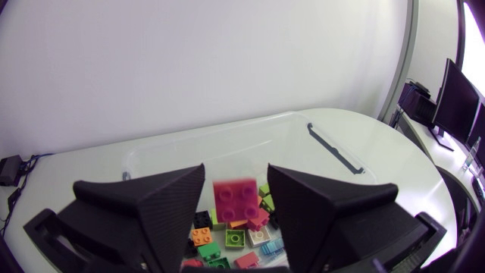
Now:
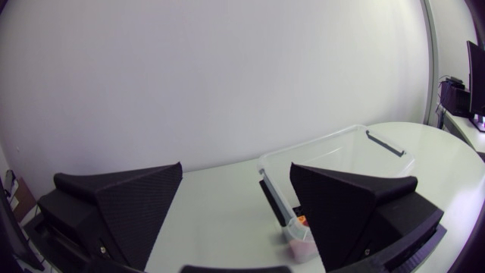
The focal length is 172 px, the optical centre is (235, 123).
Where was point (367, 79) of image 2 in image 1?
[320, 56]
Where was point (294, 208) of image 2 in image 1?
[194, 215]
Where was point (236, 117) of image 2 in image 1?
[141, 82]
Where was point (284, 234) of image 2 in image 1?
hidden
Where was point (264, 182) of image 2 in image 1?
hidden
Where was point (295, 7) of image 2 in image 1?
out of view
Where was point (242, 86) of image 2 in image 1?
[149, 43]
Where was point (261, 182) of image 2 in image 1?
hidden
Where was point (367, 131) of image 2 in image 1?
[309, 125]
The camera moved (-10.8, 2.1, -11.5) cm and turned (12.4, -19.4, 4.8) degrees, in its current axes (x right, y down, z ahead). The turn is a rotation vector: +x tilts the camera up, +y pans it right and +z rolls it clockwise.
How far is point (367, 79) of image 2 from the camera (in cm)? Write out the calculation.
In image 1: (320, 56)
Lens distortion: too large to triangulate
Depth ≈ 59.0 cm
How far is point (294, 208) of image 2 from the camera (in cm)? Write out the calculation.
In image 1: (194, 215)
Lens distortion: too large to triangulate
Depth ≈ 34.7 cm
